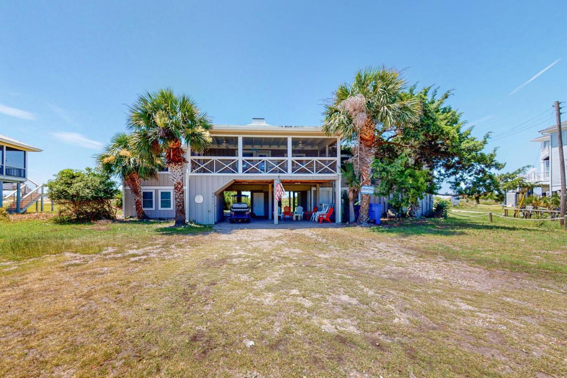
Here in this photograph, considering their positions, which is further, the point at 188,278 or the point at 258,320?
the point at 188,278

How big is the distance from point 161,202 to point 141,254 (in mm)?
11888

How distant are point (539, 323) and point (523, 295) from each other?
47.2 inches

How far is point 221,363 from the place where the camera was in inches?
92.0

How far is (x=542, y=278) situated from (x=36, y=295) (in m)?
9.57

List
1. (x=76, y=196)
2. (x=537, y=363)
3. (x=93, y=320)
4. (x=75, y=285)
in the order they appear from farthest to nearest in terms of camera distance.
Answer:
1. (x=76, y=196)
2. (x=75, y=285)
3. (x=93, y=320)
4. (x=537, y=363)

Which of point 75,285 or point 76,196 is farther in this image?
point 76,196

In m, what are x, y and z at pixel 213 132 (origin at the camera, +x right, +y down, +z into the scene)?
(-4.06, -3.27, 13.69)

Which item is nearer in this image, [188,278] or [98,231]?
[188,278]

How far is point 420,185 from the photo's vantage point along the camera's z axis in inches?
465

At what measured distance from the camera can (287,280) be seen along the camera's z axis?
4684mm

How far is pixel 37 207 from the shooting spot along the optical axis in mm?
22594

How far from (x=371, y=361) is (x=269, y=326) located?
1.25 meters

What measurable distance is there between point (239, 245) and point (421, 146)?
12591 mm

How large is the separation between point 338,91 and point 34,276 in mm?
13716

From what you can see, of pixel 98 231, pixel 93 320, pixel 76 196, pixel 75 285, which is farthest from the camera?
pixel 76 196

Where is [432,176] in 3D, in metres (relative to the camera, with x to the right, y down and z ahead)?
(9.54, -0.80, 15.10)

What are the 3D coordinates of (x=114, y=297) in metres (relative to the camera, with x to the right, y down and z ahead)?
(-2.79, 1.79, 3.89)

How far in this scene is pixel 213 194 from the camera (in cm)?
1400

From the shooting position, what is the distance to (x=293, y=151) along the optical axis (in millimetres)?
18719

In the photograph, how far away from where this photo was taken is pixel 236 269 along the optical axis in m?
5.45

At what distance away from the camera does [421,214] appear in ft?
59.5

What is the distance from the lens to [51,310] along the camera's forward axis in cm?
340
